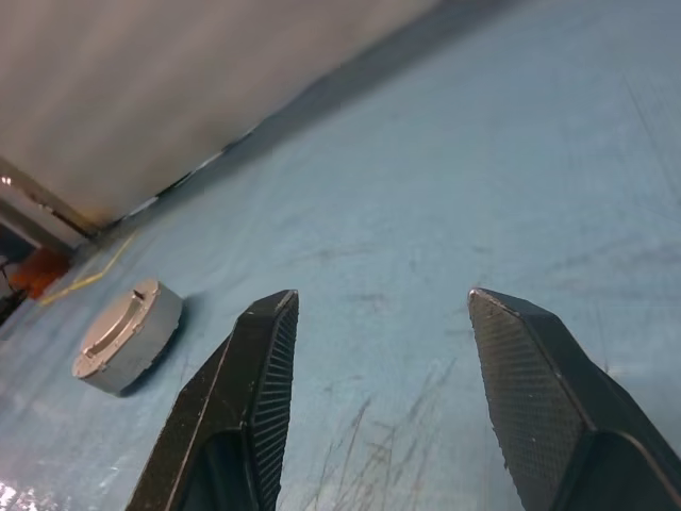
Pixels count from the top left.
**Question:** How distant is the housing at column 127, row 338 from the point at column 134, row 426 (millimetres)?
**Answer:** Roughly 65 millimetres.

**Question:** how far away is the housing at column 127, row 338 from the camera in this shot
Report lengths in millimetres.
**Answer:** About 308 millimetres.

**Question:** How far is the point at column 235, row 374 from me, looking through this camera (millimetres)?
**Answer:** Somewhere near 69 millimetres.

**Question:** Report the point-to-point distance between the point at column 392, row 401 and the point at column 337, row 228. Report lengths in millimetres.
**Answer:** It's about 154 millimetres.

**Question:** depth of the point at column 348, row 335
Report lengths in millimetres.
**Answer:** It's 228 millimetres away.

